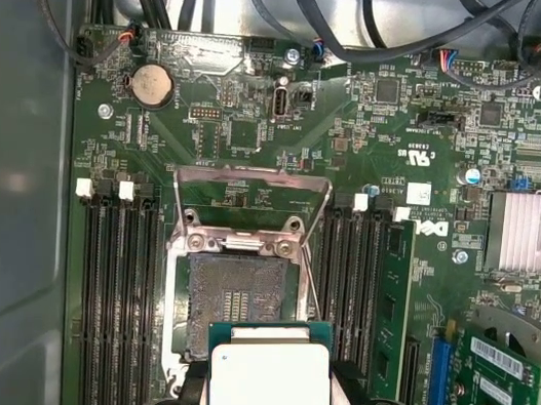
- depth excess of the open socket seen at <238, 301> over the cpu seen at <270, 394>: 7.2 centimetres
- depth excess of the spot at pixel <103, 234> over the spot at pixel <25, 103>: 4.5 centimetres
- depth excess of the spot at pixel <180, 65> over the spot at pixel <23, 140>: 5.0 centimetres
